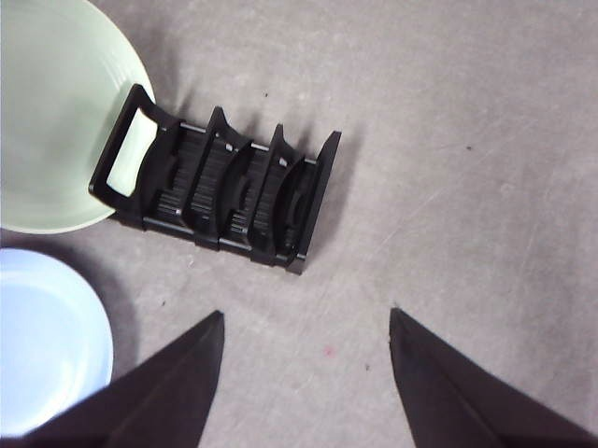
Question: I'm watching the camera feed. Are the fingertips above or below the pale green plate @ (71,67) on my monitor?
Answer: Below.

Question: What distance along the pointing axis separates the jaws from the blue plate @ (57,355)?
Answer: About 0.195 metres.

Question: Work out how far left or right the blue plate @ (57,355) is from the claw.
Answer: Left: 0.215 metres.

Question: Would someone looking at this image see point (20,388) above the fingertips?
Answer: No.

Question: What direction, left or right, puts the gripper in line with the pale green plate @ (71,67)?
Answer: Left.

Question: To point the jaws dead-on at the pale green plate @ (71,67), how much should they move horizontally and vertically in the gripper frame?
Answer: Left: 0.207 metres, then up: 0.065 metres.

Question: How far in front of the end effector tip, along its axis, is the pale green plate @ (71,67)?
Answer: About 0.293 metres.

